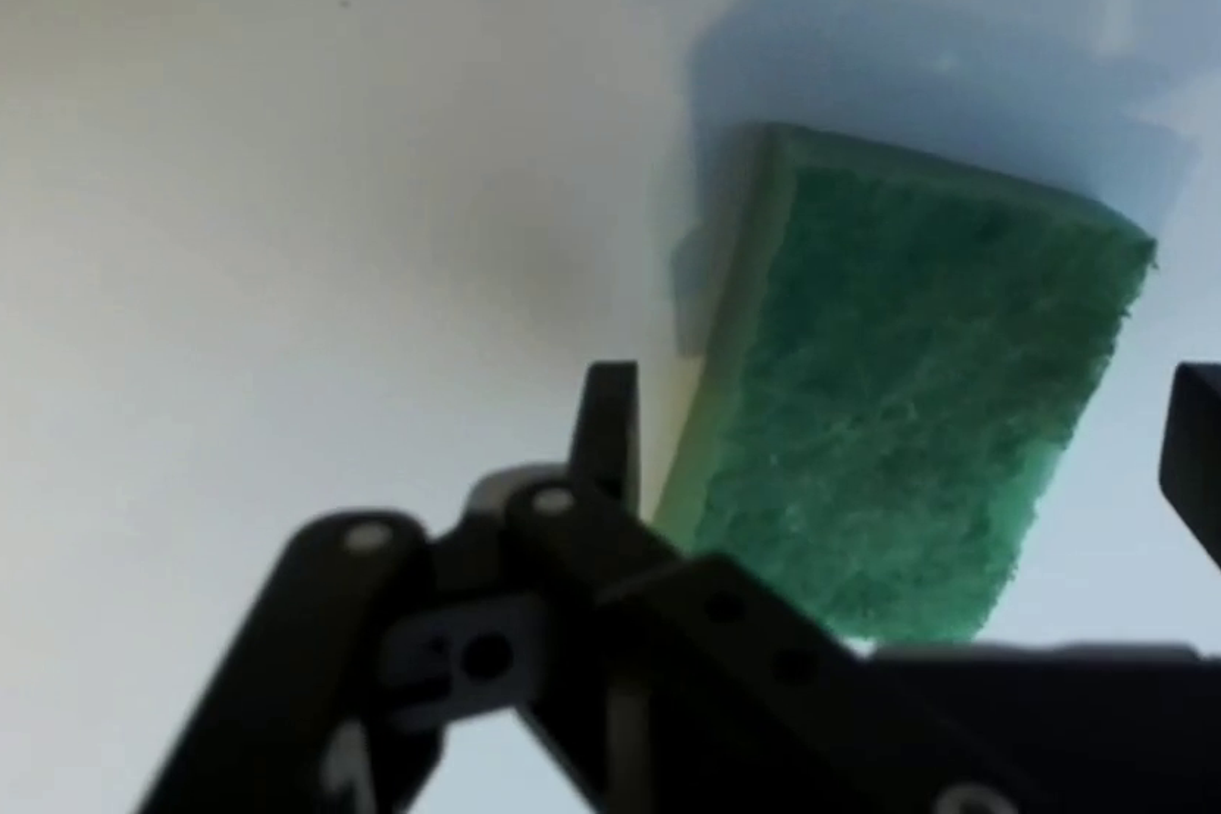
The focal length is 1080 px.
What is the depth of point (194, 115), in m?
0.152
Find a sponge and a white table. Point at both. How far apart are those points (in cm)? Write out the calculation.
Sponge: at (911, 375), depth ≈ 17.1 cm
White table: at (190, 346), depth ≈ 16.6 cm
Offset across the image ≈ 11.2 cm
Depth offset = 17.1 - 16.6 = 0.5 cm
Distance = √(offset across the image² + depth offset²) = √(11.2² + 0.5²) = 11.2 cm
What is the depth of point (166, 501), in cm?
17.7
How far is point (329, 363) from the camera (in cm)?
17.2
